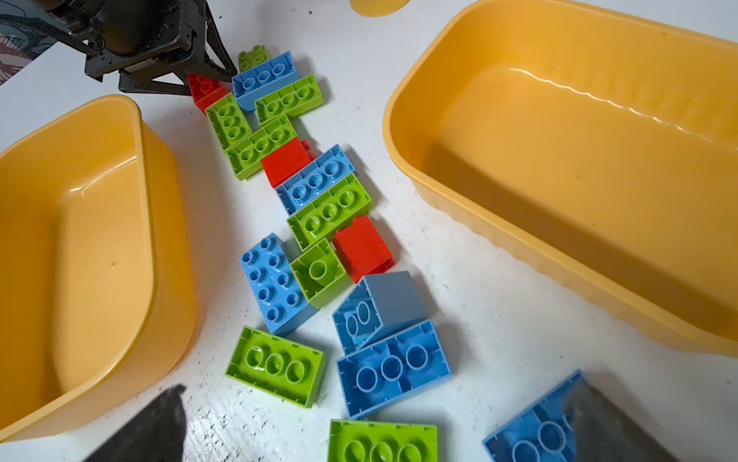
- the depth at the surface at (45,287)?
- 35.6cm
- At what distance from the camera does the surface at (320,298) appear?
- 27.3cm
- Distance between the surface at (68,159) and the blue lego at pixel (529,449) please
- 43.9cm
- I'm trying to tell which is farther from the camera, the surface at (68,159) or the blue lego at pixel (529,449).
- the surface at (68,159)
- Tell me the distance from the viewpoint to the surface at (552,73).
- 29.3cm
